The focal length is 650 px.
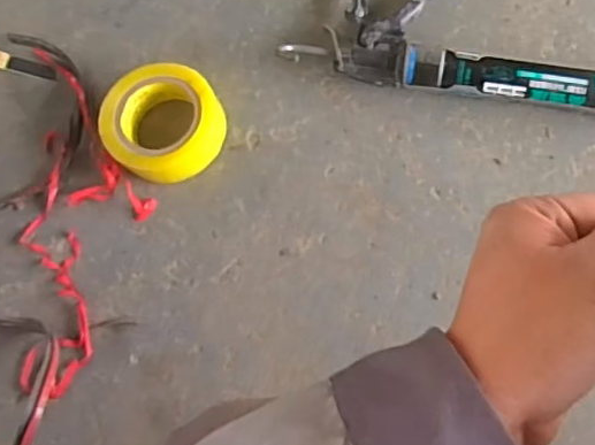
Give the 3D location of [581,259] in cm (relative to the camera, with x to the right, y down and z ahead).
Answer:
(10.9, 1.4, 23.9)

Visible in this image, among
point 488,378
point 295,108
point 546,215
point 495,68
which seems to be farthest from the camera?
point 295,108

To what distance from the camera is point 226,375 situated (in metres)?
0.64

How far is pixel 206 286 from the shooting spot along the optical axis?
2.203 feet

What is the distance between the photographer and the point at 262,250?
2.194 feet

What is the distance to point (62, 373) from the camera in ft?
2.15

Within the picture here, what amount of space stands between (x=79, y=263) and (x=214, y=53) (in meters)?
0.26

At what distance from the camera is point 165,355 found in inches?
25.86

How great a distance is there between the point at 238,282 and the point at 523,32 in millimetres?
407

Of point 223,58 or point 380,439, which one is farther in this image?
point 223,58

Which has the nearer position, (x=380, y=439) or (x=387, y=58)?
(x=380, y=439)

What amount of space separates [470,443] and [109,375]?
0.49 m

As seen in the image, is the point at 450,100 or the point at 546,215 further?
the point at 450,100

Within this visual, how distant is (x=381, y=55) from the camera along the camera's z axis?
2.181 ft

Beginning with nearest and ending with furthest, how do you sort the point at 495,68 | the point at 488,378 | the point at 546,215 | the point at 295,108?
1. the point at 488,378
2. the point at 546,215
3. the point at 495,68
4. the point at 295,108

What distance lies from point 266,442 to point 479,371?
0.08 meters

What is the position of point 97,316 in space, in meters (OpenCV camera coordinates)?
(-0.186, 0.086, 0.671)

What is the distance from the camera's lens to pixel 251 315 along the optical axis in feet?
2.15

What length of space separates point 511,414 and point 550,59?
0.54 meters

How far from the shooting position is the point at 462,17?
69.3 cm

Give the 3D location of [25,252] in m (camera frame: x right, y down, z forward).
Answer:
(-0.264, 0.026, 0.698)

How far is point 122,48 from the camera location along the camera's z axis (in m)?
0.74
